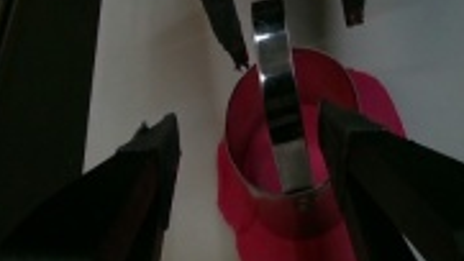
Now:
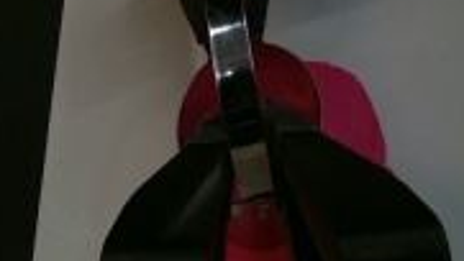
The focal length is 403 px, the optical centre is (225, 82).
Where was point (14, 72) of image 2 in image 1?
[53, 81]
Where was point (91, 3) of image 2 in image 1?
[125, 17]
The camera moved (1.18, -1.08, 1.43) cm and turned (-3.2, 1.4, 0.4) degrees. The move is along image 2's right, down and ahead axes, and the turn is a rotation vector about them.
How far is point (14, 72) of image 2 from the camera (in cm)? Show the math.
In image 1: (53, 81)
Lens distortion: small
Corrected for the turn = (53, 81) rotated by (3.2, -1.4, -0.4) degrees = (41, 60)
Disparity in x = 41 - 14 = 27 px
Pixels from centre = 41 - 225 = -184 px
Depth = (focal length * move right - pixels from centre * move ahead) / disparity = (403 * 1.18 - (-184) * 1.43) / 27 = (475.54 - (-263.12)) / 27 = 738.66 / 27 = 27.4 cm
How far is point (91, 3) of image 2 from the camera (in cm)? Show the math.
In image 1: (125, 17)
Lens distortion: small, but non-square pixels can throw off triangulation
Depth by eye: about 27.0 cm
